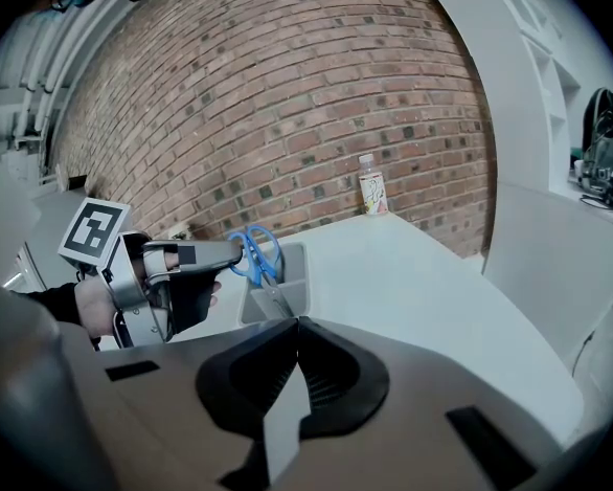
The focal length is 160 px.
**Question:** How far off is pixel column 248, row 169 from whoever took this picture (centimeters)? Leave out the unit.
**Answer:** 49

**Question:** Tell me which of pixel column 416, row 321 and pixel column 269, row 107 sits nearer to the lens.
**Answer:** pixel column 416, row 321

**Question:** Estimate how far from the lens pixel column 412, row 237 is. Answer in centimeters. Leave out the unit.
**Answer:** 30

